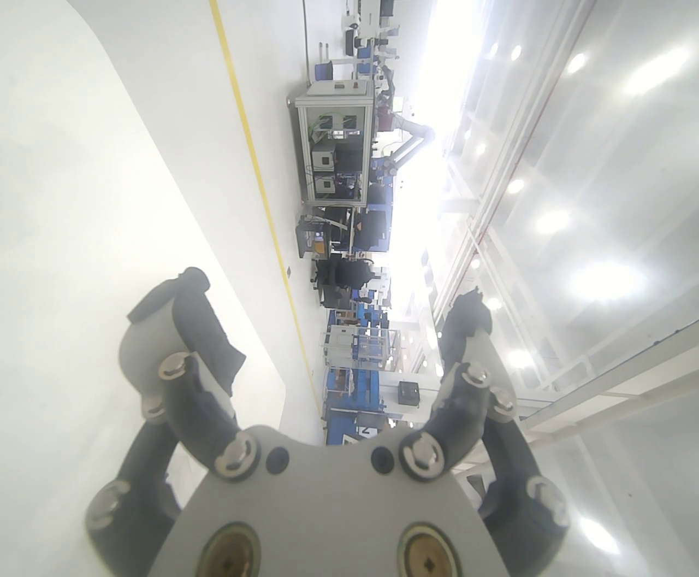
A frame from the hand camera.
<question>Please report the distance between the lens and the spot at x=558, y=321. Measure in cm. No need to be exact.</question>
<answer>413 cm</answer>
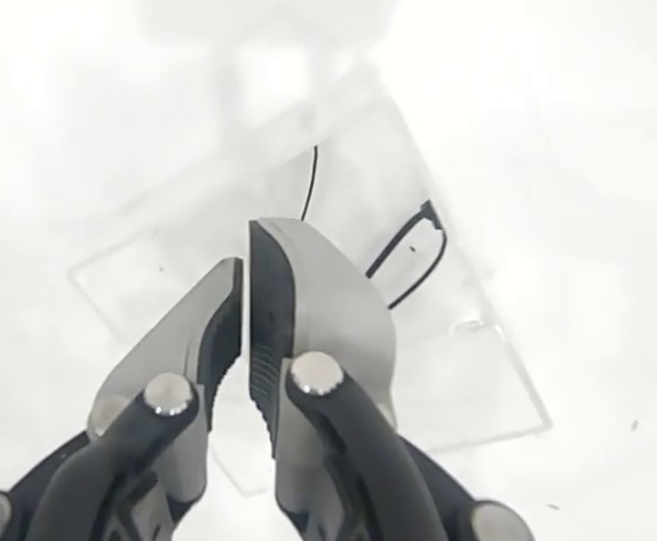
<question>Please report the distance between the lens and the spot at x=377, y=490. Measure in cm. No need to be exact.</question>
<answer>7 cm</answer>
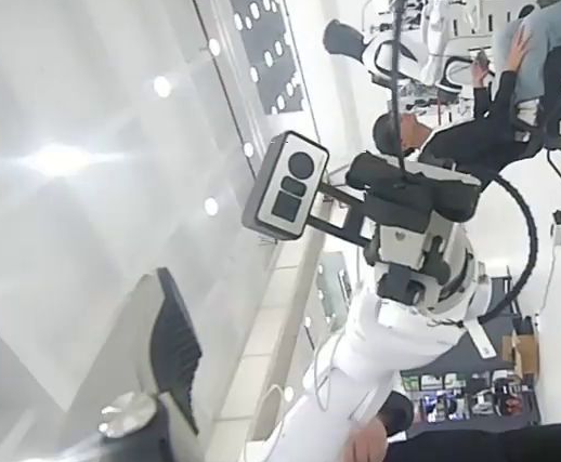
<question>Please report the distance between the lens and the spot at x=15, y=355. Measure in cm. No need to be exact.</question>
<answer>472 cm</answer>
